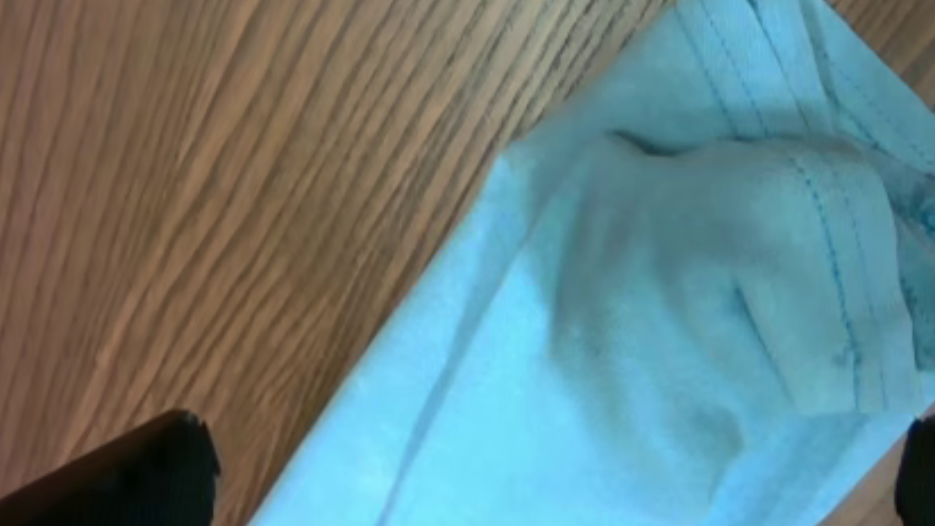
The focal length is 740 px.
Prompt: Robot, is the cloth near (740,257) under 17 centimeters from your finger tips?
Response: yes

